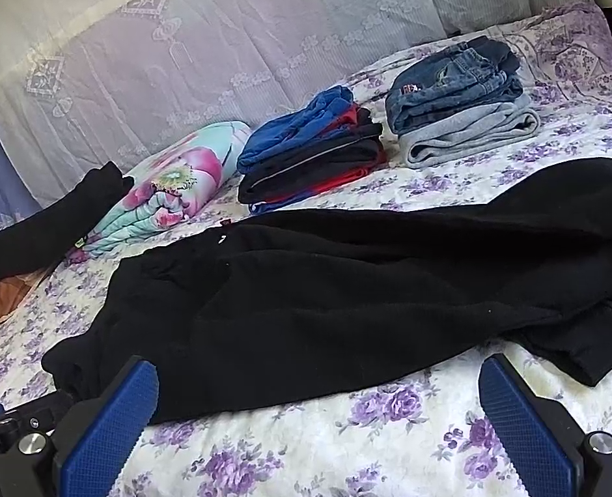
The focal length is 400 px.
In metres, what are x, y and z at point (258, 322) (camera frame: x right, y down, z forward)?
(-0.039, 0.060, 0.320)

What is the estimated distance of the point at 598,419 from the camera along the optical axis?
15.4 centimetres

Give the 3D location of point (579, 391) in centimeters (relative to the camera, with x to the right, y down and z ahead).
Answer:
(15.0, 8.0, 17.2)

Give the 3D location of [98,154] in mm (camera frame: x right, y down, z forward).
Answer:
(-701, -315, 1192)

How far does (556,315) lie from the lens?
0.202 meters

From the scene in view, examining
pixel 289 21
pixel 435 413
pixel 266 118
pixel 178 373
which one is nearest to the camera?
pixel 435 413

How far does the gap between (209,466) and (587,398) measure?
235mm

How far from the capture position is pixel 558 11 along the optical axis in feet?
2.442

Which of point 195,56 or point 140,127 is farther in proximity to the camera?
point 140,127

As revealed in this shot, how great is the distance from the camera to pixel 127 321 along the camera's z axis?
1.295 feet

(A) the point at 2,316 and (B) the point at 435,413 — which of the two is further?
(A) the point at 2,316

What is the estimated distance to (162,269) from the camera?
552 mm

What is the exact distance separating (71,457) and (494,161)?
557 millimetres

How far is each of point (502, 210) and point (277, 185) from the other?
426 millimetres

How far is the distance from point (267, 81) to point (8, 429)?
105.8 centimetres

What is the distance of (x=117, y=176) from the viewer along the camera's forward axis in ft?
2.777

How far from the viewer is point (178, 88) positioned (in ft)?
3.503

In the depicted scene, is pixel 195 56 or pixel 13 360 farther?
pixel 195 56

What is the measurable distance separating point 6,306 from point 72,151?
64.7 cm

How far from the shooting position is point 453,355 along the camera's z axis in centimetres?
22.3

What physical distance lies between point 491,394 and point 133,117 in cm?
126.4

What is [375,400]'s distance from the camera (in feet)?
0.756

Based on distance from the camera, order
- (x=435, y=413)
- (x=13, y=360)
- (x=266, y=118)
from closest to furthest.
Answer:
(x=435, y=413) < (x=13, y=360) < (x=266, y=118)
